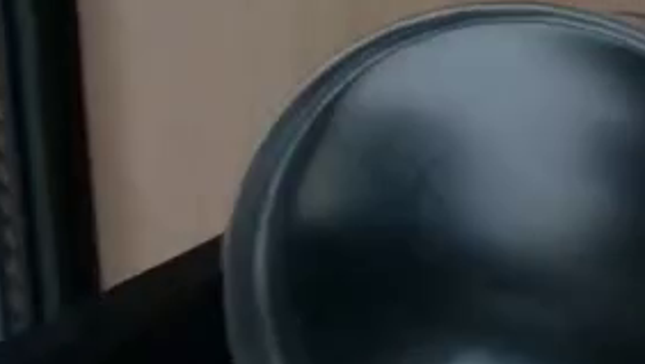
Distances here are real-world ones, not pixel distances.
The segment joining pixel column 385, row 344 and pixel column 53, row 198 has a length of 214 millimetres.
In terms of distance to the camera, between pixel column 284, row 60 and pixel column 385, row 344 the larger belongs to pixel column 284, row 60.
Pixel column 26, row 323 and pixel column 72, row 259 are 30 millimetres apart.
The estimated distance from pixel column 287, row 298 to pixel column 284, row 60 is 116 millimetres.
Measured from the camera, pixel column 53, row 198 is 282 millimetres away.
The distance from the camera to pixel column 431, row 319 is 91 millimetres.
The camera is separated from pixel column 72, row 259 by 284 millimetres.
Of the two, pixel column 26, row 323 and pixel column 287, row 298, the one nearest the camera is pixel column 287, row 298.
